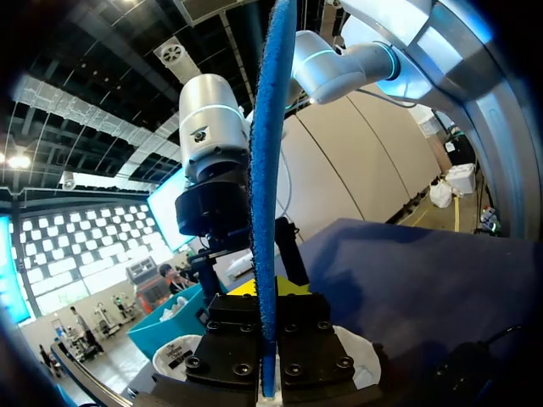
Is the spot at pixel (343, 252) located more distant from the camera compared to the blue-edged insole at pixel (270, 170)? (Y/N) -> Y.
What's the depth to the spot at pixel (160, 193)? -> 156.4 centimeters.
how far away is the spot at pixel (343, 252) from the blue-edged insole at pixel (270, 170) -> Somewhere around 57.6 centimeters.
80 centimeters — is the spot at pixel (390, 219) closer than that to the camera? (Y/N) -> N.
